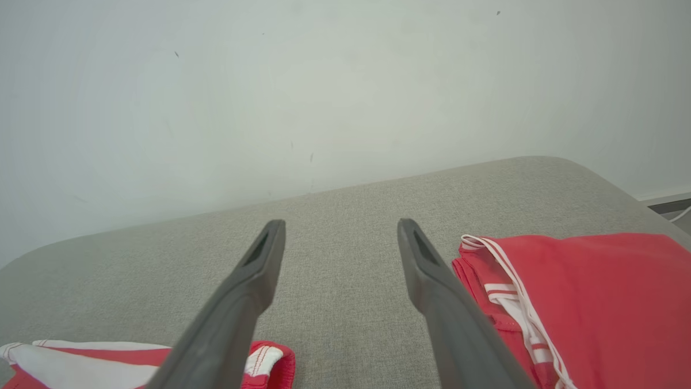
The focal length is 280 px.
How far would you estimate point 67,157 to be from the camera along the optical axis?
58.6 cm

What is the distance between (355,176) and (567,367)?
19.29 inches

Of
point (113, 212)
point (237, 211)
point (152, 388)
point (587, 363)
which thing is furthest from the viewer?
point (113, 212)

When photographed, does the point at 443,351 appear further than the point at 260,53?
No

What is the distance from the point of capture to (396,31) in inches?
18.85

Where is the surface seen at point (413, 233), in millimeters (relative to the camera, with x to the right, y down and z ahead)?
(23, 13, 96)

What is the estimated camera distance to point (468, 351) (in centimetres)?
6.1

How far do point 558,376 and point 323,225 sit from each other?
10.67 inches

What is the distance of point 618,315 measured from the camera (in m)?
0.191

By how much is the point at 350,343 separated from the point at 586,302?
184 millimetres

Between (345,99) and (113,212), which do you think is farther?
(113,212)

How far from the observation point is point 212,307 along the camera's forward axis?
2.68 inches

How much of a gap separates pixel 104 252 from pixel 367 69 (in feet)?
1.720

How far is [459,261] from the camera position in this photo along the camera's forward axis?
0.878ft

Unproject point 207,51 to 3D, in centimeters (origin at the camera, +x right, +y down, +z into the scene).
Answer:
(-23.9, -24.8, 48.8)

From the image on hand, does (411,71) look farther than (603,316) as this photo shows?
Yes

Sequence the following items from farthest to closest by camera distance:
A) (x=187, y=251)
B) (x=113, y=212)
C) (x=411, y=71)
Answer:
1. (x=113, y=212)
2. (x=411, y=71)
3. (x=187, y=251)

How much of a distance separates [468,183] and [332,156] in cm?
28.8

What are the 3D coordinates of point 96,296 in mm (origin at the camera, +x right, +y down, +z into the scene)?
(-305, 124, 338)

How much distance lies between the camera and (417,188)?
0.415 metres

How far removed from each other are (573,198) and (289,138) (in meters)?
0.476

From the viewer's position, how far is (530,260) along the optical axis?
23.6 cm

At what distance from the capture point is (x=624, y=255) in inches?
8.95
